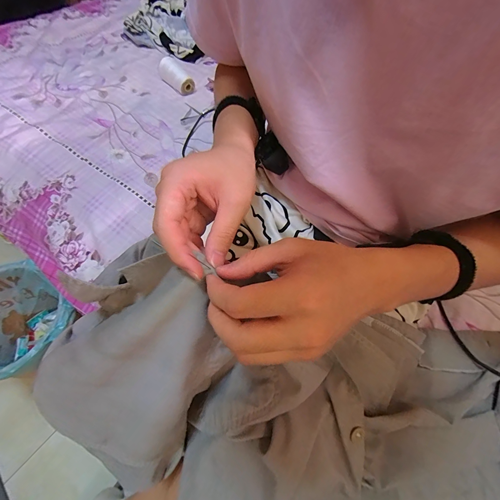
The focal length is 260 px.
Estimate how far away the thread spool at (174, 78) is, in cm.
73.5
